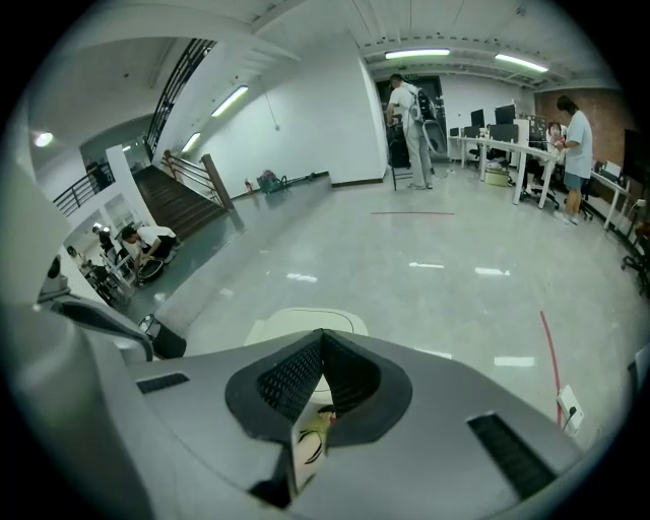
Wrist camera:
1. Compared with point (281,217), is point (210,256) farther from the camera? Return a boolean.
False
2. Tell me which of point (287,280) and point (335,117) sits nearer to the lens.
Point (287,280).
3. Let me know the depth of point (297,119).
Approx. 2.36 m.
